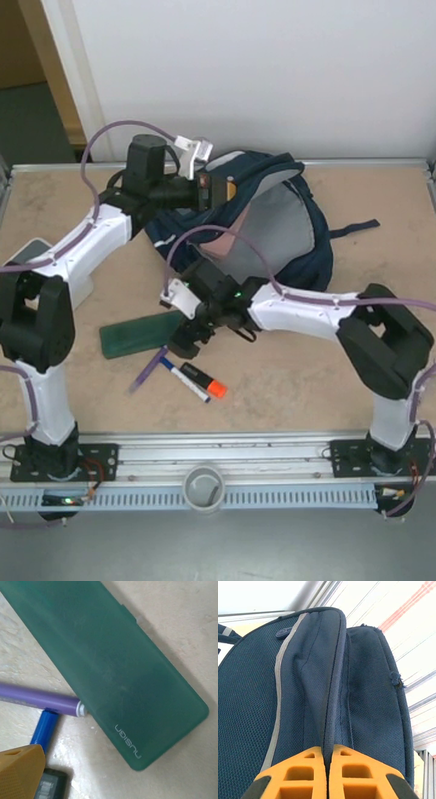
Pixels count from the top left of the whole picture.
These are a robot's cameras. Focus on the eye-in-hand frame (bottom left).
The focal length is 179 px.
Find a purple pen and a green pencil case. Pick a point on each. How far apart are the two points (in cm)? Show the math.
Purple pen: pixel (29, 696), depth ≈ 14.5 cm
Green pencil case: pixel (106, 667), depth ≈ 13.4 cm
Difference in the image plane ≈ 6.9 cm
Depth difference = 14.5 − 13.4 = 1.1 cm
Distance = √(difference in the image plane² + depth difference²) = √(6.9² + 1.1²) = 7.0 cm
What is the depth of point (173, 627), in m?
0.159
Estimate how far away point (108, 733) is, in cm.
12.5
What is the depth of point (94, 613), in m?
0.141
